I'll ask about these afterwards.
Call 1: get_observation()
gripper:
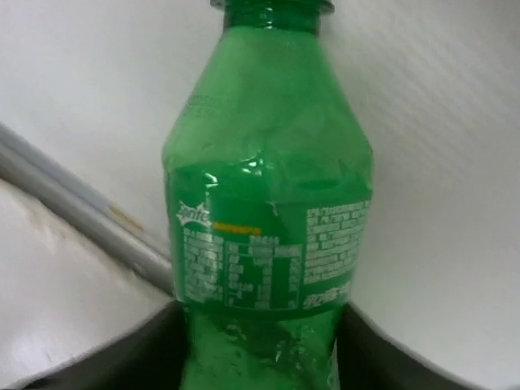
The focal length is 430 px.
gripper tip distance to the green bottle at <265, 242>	4.9 cm
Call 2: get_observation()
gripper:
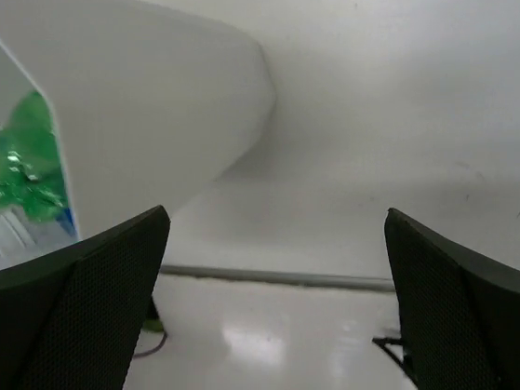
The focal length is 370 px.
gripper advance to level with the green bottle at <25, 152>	6.8 cm
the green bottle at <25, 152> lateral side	left
